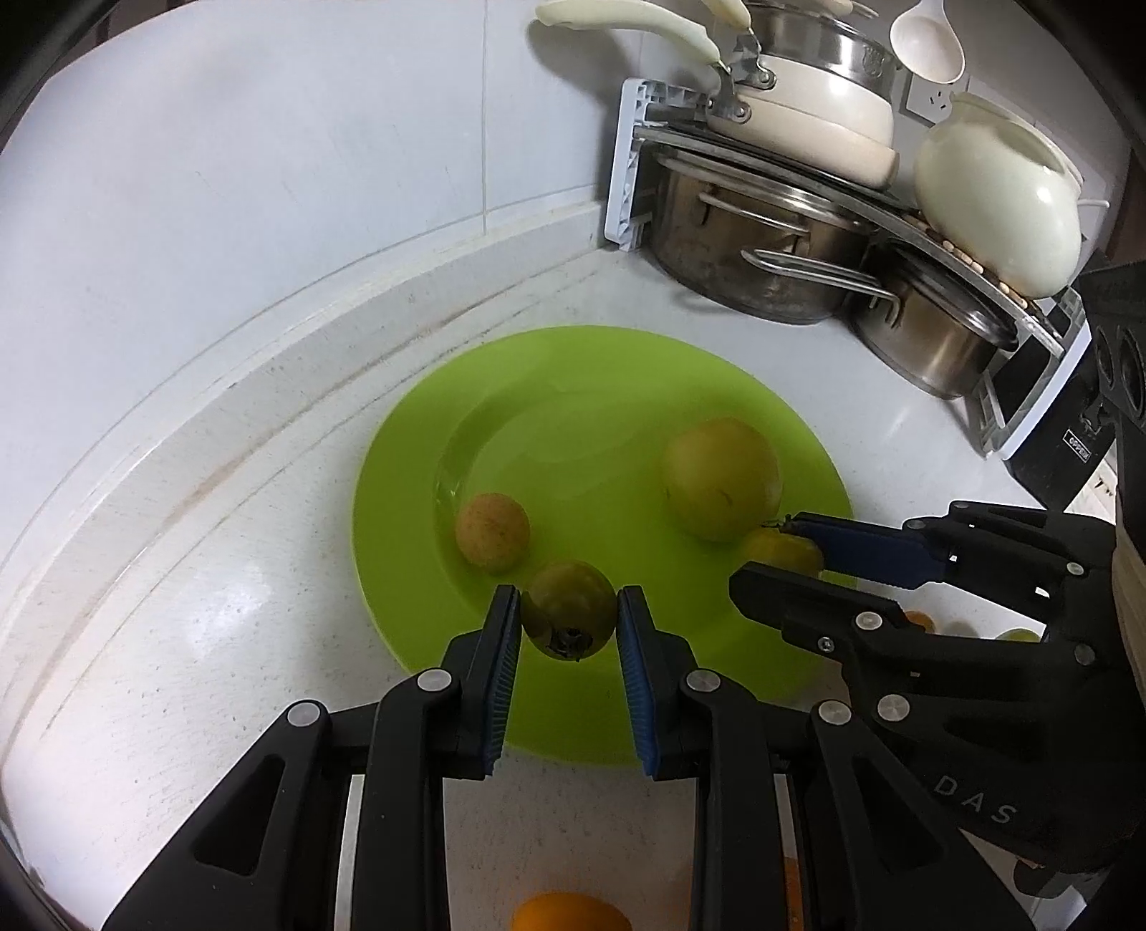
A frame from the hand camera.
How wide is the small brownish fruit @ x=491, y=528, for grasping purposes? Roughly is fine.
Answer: The small brownish fruit @ x=491, y=528 is approximately 1 inch in width.
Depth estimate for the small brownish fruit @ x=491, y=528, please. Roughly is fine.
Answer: The estimated depth of the small brownish fruit @ x=491, y=528 from the camera is 6 inches.
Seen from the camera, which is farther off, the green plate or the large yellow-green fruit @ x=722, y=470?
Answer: Of the pair the green plate and the large yellow-green fruit @ x=722, y=470, the one farther out is the green plate.
